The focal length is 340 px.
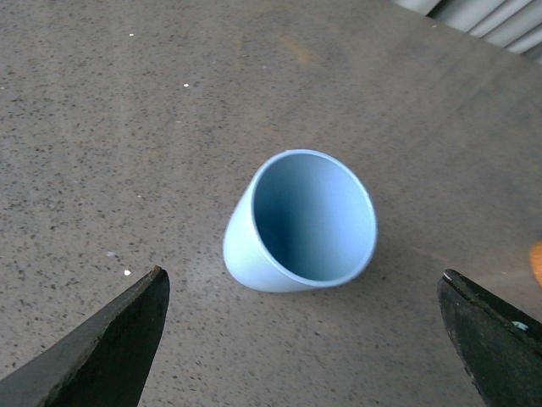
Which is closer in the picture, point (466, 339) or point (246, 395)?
point (466, 339)

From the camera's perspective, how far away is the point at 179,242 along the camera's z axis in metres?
0.255

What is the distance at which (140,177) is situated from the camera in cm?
26.2

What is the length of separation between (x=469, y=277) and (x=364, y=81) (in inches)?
9.91

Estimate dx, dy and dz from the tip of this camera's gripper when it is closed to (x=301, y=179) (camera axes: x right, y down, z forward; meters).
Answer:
(0.011, -0.039, 0.110)

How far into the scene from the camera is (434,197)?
0.380 meters

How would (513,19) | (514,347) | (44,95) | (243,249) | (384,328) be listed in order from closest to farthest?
1. (514,347)
2. (243,249)
3. (44,95)
4. (384,328)
5. (513,19)

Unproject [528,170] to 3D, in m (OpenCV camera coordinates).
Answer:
(0.365, -0.054, 0.472)

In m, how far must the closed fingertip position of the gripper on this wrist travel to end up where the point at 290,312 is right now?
0.176

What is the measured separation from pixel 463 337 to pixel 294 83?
32.2 centimetres

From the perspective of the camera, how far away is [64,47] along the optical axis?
280 millimetres

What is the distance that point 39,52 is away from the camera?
0.887 ft

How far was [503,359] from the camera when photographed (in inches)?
3.01

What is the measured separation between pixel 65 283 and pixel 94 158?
0.093 metres

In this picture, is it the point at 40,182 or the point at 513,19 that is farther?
the point at 513,19

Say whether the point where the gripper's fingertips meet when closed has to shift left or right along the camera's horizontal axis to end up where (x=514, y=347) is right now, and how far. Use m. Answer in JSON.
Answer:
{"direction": "right", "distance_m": 0.044}

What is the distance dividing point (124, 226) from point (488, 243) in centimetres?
38.2

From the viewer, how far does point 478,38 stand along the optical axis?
568 mm

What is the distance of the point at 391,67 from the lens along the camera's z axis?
441mm

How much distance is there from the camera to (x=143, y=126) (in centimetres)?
27.9

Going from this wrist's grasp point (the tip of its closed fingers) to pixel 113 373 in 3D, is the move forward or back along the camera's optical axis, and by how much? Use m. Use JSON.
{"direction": "back", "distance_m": 0.029}

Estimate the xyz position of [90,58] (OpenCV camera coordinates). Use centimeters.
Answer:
(-15.3, -12.7, 28.5)

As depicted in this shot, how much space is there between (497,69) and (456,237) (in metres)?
0.360

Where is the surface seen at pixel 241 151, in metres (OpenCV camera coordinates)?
(-0.026, -0.051, 0.305)

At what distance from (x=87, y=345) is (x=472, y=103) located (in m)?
0.561

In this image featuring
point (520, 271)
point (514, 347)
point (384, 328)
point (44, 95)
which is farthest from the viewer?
point (520, 271)

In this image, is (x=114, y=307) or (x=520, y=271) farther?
(x=520, y=271)
